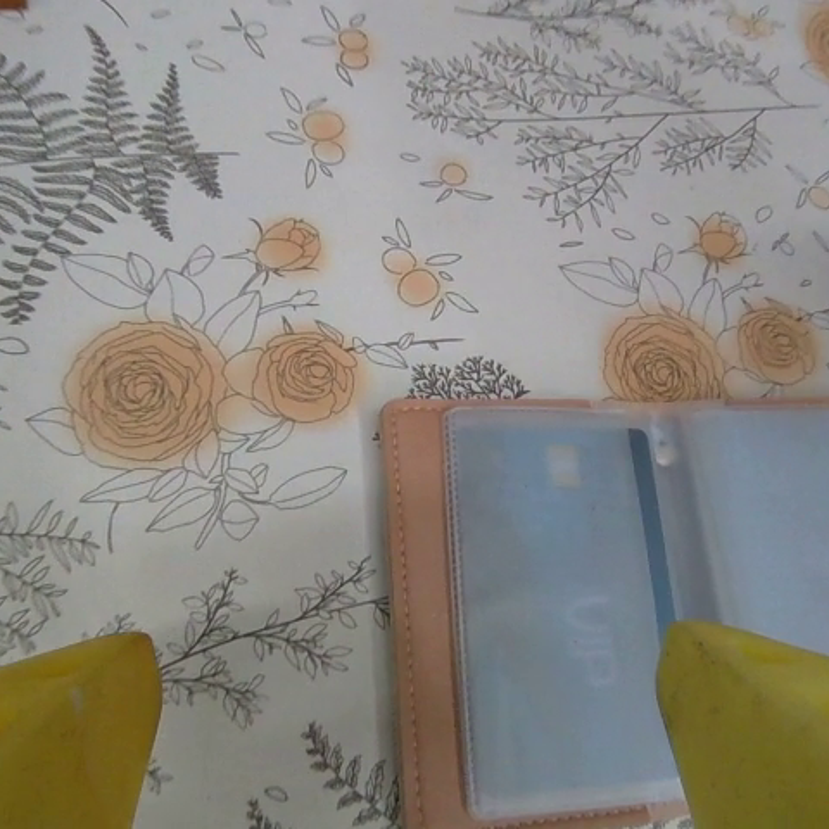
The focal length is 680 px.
How far in front of the tool tip does the blue card at (646,520) sit along the tool axis, ignoring sideways offset? Answer in cm. Leave out the unit.
7.5
From the wrist camera, does the card holder at (650,605) show up left or right of the gripper?
right
Relative to the gripper, how far over to the left or right is the blue card at (646,520)? Answer in cm. Leave out the unit. Use signs: + is right.
6.3
How far does the TCP still need to travel forward to reach the level of the card holder at (650,605)? Answer in cm. Leave out the unit.
6.1
